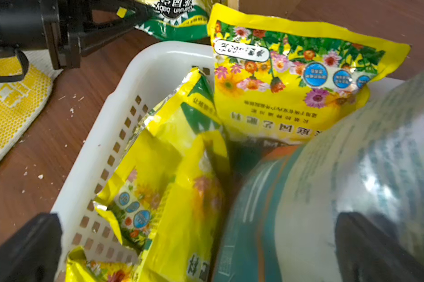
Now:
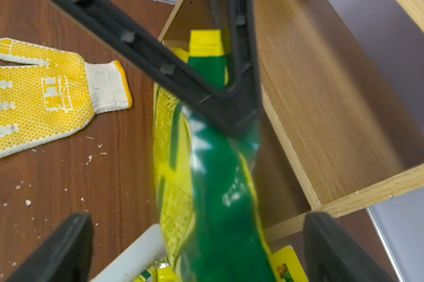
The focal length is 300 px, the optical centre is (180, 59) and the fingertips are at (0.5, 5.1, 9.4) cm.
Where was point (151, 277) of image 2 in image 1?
[138, 134]
